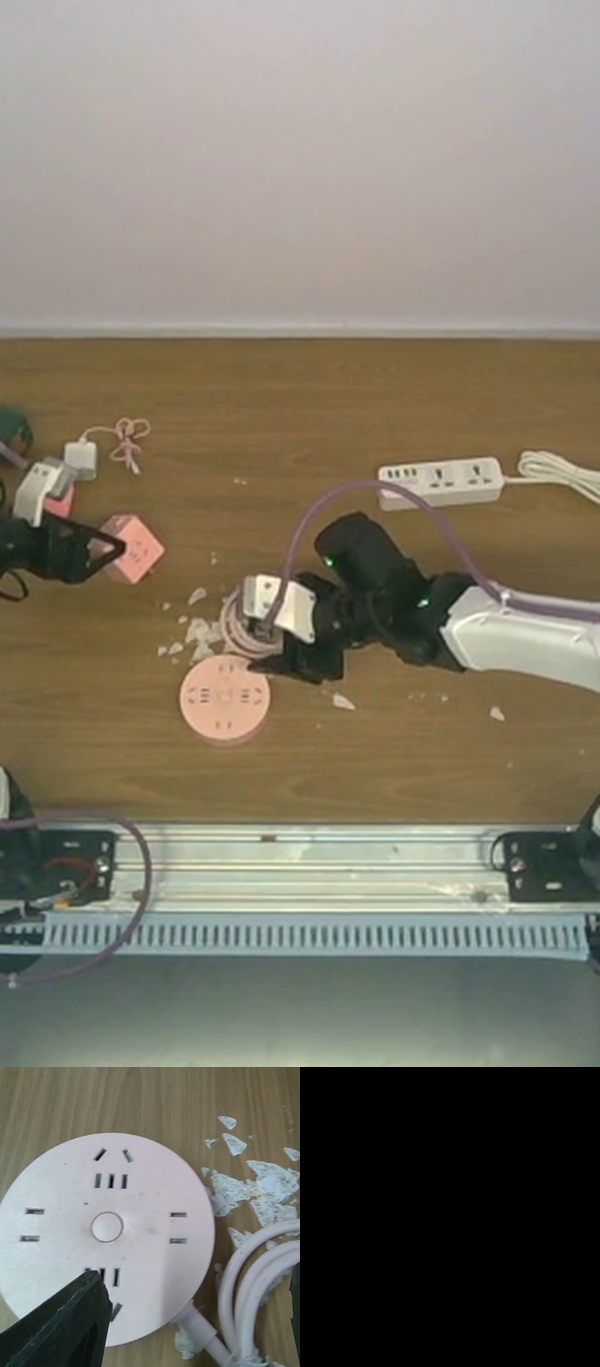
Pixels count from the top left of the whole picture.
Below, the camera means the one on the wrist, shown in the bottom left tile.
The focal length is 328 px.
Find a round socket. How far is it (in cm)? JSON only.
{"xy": [106, 1225], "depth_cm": 15.1}
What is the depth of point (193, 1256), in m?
0.148
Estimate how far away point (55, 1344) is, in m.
0.068
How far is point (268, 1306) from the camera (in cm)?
17.1
